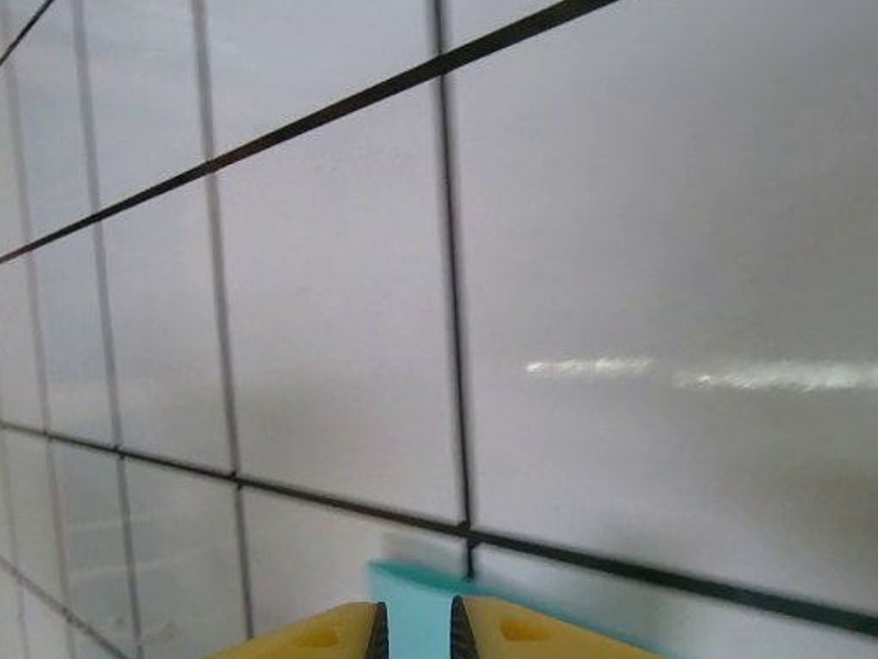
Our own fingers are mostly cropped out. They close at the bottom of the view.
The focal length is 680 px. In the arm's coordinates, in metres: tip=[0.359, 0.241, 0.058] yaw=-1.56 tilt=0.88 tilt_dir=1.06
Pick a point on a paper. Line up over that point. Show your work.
Paper: at (419, 585)
Going straight down, the gripper lands at: (607, 553)
Gap right in the picture ≈ -0.047 m
Gap up in the picture ≈ -0.017 m
Picture right, in the arm's axes = (cos(yaw), sin(yaw)) = (cos(-1.56), sin(-1.56)) = (0.011, -1.000)
Picture up, in the arm's axes = (-sin(yaw), cos(yaw)) = (1.000, 0.011)
Move = gap right * picture right + gap up * picture up = -0.047 * (0.011, -1.000) + (-0.017) * (1.000, 0.011) = (-0.018, 0.047) m
Target = tip + move = (0.359, 0.241) + (-0.018, 0.047) = (0.341, 0.288) m
Distance to move = sqrt((-0.018)^2 + 0.047^2) = 0.050 m
Lined up to begin with (within 0.02 m)? 0.050 >= 0.02, so no
